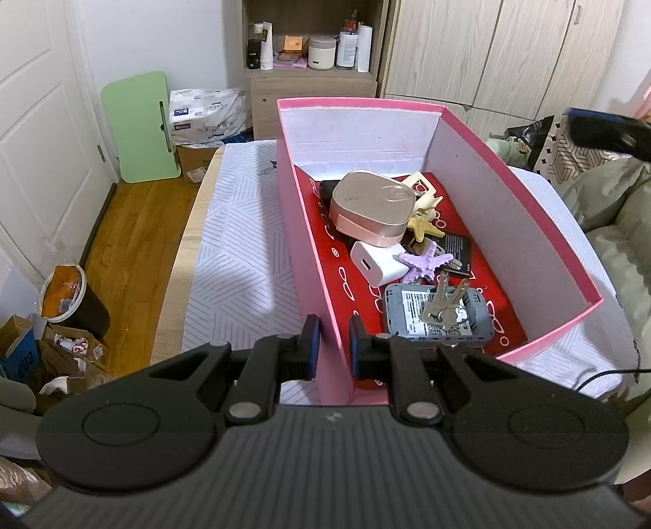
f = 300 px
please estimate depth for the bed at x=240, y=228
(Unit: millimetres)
309 millimetres

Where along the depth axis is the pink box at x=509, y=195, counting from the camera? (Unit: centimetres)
25.3 centimetres

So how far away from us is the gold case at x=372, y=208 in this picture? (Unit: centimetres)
26.0 centimetres

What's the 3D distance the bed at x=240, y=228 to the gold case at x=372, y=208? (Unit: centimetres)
14.1 centimetres

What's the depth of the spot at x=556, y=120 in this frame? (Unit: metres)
0.695 metres

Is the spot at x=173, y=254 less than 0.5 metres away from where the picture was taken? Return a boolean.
False

